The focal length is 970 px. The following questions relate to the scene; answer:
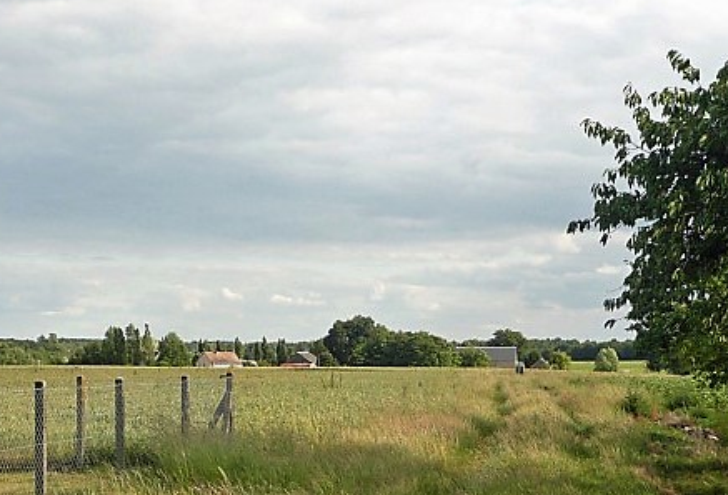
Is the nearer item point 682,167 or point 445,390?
point 682,167

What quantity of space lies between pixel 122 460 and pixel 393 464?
15.5 feet

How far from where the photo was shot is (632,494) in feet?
45.3

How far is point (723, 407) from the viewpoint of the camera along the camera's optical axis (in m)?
29.9

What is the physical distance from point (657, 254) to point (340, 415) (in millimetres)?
12384

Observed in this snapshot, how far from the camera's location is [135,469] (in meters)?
15.6

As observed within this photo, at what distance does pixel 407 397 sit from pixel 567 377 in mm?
31077

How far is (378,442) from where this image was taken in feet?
60.4

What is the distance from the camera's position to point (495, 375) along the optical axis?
237ft

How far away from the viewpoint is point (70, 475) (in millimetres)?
16694

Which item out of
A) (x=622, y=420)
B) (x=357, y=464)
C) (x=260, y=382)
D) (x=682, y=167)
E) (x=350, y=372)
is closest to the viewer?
(x=682, y=167)

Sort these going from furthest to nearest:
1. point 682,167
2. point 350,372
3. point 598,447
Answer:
point 350,372, point 598,447, point 682,167

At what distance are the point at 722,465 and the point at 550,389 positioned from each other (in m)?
29.2

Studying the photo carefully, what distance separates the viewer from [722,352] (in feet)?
51.9

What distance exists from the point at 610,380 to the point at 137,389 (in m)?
35.2

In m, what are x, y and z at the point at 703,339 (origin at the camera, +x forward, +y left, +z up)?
(15.22, -5.47, -1.48)

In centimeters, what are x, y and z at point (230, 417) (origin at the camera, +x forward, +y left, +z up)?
(2060, 277, -358)

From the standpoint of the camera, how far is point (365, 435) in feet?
63.5

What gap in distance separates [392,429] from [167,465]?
657cm

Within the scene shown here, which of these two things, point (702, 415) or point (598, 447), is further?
point (702, 415)

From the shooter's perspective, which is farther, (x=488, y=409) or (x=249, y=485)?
(x=488, y=409)

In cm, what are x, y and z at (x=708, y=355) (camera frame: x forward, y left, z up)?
(1631, -595, -187)

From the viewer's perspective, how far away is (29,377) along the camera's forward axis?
56.0 meters
